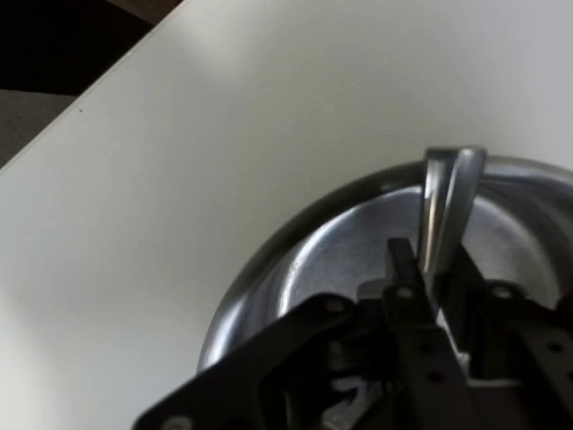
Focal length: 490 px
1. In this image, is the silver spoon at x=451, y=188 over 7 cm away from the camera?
yes
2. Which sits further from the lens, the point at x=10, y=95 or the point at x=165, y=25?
the point at x=10, y=95
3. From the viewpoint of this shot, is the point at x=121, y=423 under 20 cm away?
no
